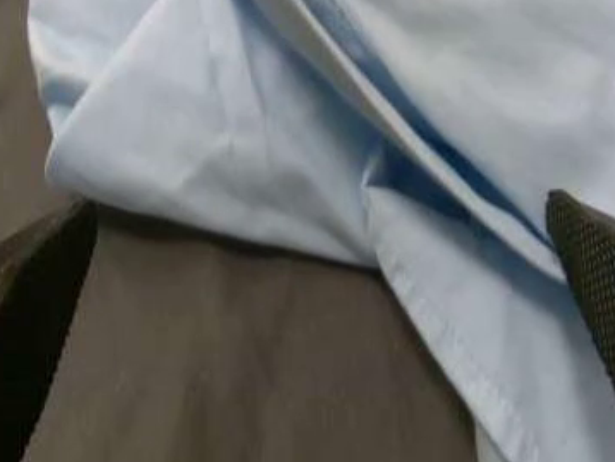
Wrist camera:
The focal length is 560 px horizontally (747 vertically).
Question: Find the distance between the surface at x=188, y=107 and the camera. No need to be exact. Say it as you would aloud.
Answer: Eighteen centimetres

Question: From this vantage point, how far off is the surface at x=131, y=103? No need to be exact. Say it as you would aloud.
Answer: Eighteen centimetres

Question: Quick one: depth of the surface at x=169, y=236? No need to be exact. Say it as you would aloud.
Answer: Nineteen centimetres

Question: Please tell me the depth of the surface at x=237, y=88 as seen from the camera. No need to be exact. Say it as you would aloud.
Answer: Eighteen centimetres

Question: Can you measure the surface at x=179, y=206 to the surface at x=260, y=234? No need to be exact. Say it as you would aloud.
Answer: Three centimetres

Question: What depth would a depth sensor at the camera report for the surface at x=260, y=234? No need to be exact. Say it as you would aloud.
Answer: Eighteen centimetres

Question: Between the surface at x=554, y=18 and the surface at x=188, y=107, how far is it? No need to be exact. Say it as you would aloud.
Answer: Eleven centimetres

